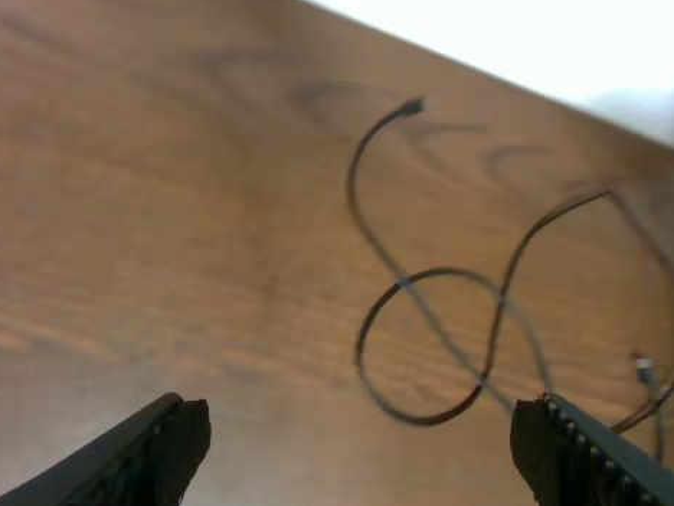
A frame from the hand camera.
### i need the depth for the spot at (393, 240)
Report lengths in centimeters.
The spot at (393, 240) sits about 43.8 cm away.

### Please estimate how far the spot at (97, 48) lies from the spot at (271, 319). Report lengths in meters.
Roughly 0.261 m in a straight line.

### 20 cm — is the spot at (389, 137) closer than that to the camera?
no

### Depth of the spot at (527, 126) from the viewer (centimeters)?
Maybe 51.2 cm.

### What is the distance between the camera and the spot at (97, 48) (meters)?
It's 0.388 m away.

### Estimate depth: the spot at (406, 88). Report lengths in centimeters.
About 47.2 cm.

